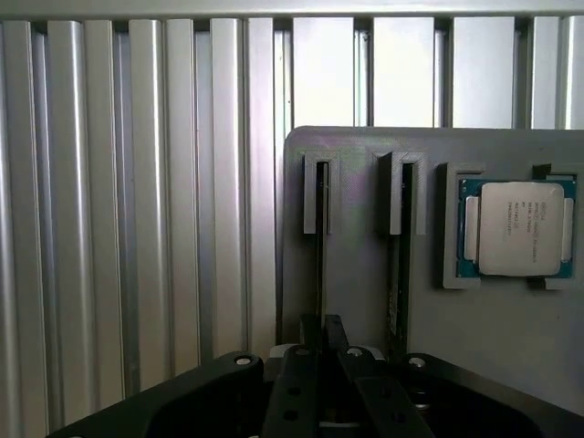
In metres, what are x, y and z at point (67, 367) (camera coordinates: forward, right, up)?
(0.183, -0.116, -0.074)

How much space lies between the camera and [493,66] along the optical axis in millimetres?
176

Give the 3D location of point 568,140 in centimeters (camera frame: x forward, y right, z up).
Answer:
(17.0, 13.3, 4.0)

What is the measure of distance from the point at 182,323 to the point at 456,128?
16.6 cm

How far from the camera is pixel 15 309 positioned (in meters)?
0.18

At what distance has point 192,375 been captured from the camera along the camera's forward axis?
93mm

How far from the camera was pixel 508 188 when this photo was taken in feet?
0.52

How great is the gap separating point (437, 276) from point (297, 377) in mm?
108

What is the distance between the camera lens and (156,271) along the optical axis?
0.597 feet

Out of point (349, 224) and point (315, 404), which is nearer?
point (315, 404)

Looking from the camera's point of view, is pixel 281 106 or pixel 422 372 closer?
pixel 422 372

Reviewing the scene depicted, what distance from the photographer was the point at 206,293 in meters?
0.18

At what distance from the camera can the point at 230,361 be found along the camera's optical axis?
0.326 feet

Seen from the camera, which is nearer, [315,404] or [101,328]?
[315,404]

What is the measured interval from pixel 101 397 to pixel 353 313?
0.449ft

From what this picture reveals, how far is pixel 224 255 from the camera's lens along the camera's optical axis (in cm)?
18.1

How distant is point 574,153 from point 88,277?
0.814 feet

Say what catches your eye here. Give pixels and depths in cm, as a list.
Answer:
- grey holder (357,273): 17.4 cm
- ram (322,242): 16.6 cm
- processor (520,228): 15.8 cm
- table (138,228): 18.1 cm
